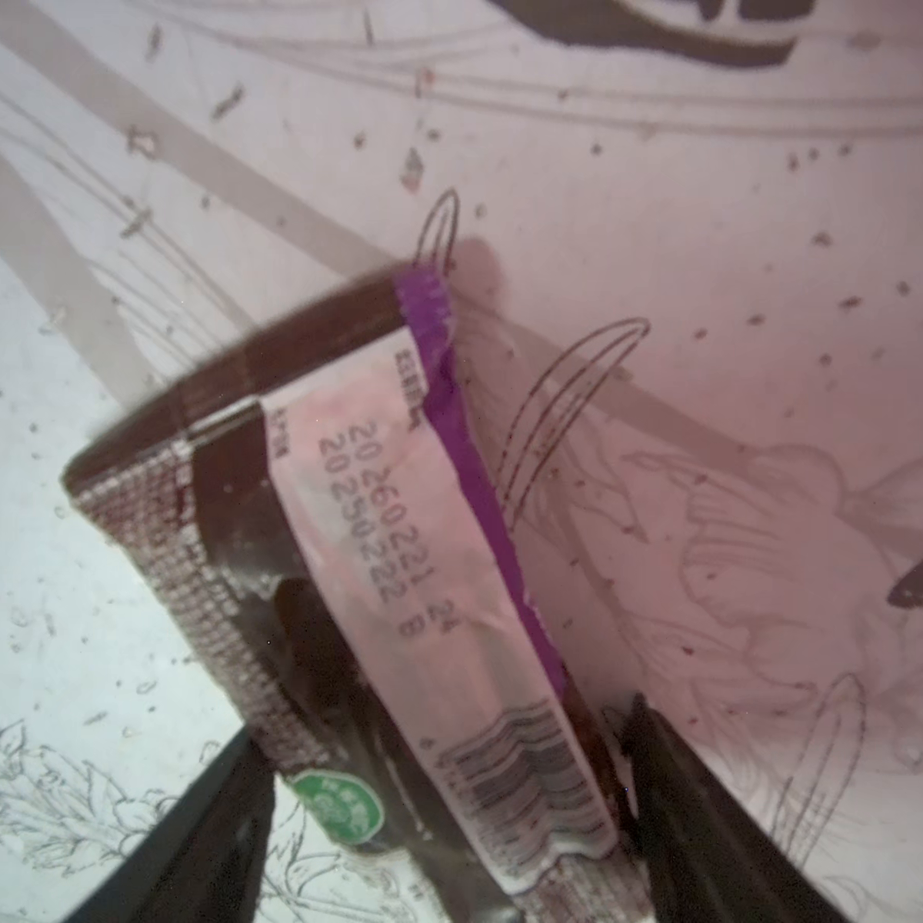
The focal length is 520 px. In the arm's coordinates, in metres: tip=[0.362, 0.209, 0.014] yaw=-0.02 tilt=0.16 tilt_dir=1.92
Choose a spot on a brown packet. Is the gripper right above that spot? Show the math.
Brown packet: pixel (471, 841)
Spot straight below the gripper: (443, 747)
Gap right in the image: about 0.005 m
Gap up in the image: about -0.001 m
Image right, in the arm's axes = (cos(yaw), sin(yaw)) = (cos(-0.02), sin(-0.02)) = (1.000, -0.020)
Image up, in the arm's axes = (-sin(yaw), cos(yaw)) = (0.020, 1.000)
Move = gap right * image right + gap up * image up = 0.005 * (1.000, -0.020) + (-0.001) * (0.020, 1.000) = (0.005, -0.001) m
New position = tip + move = (0.362, 0.209) + (0.005, -0.001) = (0.367, 0.208) m
Distance to move = sqrt(0.005^2 + (-0.001)^2) = 0.005 m
Lined up (within 0.02 m)? 0.005 < 0.02, so yes
